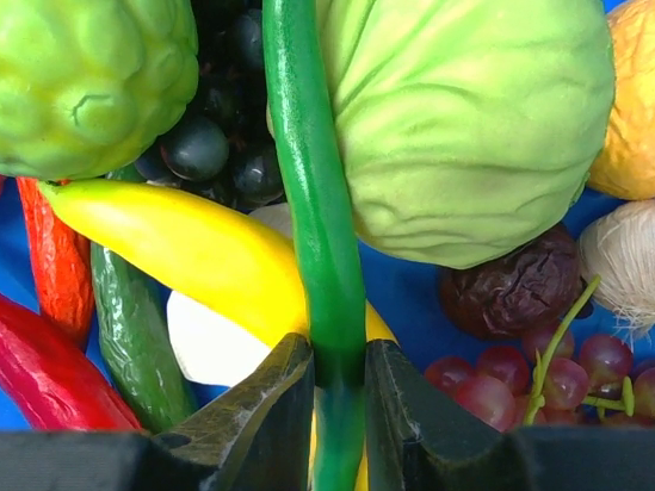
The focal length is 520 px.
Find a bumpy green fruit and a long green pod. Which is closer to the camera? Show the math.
Bumpy green fruit: pixel (48, 84), depth ~ 9.8 cm
Long green pod: pixel (325, 241), depth ~ 12.2 cm
Depths: 9.8 < 12.2
Answer: bumpy green fruit
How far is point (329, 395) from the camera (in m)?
0.14
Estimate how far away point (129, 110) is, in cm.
11.0
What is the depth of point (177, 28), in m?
0.12
